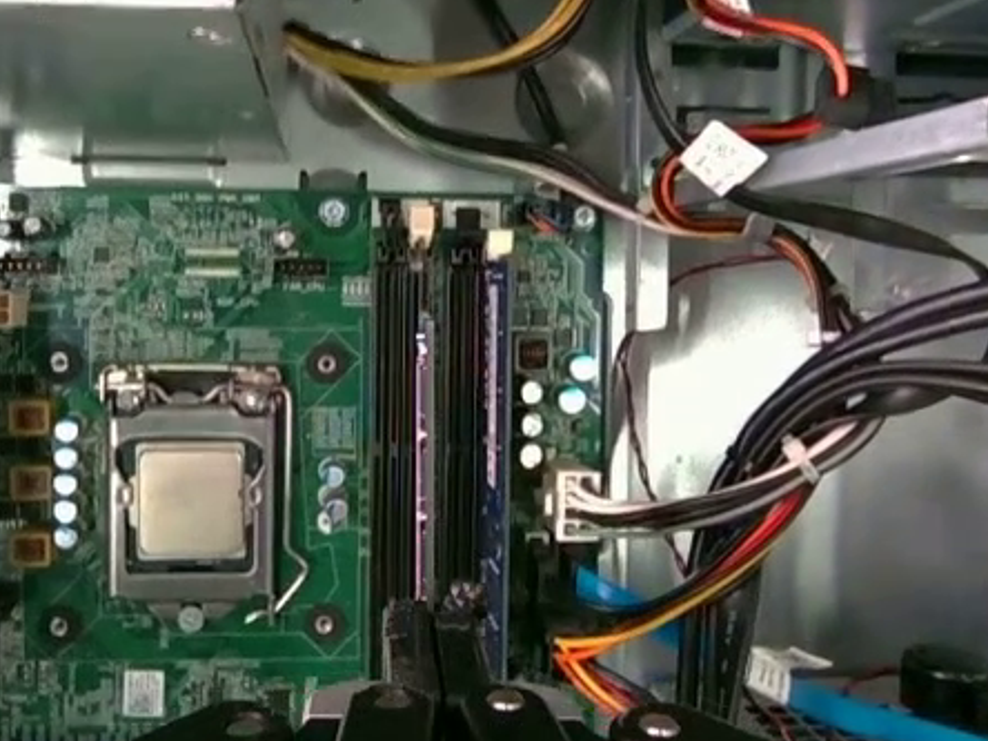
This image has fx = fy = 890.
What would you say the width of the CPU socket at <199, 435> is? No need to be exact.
2 in.

